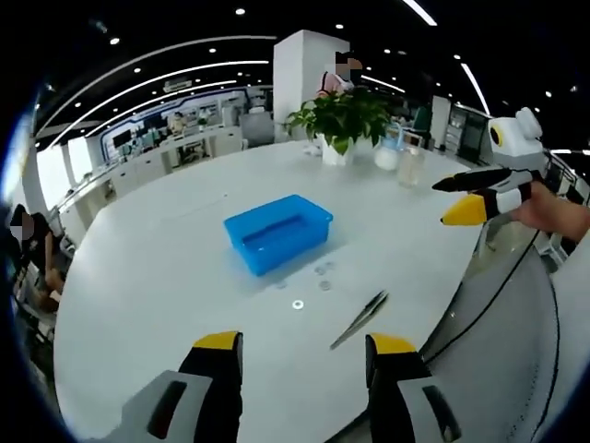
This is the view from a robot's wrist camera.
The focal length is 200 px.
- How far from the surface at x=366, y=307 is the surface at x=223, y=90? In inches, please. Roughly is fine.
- Approximately 235 in.
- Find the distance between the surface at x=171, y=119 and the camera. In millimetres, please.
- Roughly 3313 mm.
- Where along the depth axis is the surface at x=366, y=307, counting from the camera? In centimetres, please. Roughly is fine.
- 26 cm from the camera.
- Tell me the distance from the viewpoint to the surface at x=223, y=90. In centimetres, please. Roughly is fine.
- Its depth is about 382 cm.
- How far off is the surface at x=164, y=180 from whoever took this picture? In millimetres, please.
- About 742 mm.
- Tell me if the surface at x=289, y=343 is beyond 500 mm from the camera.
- No.
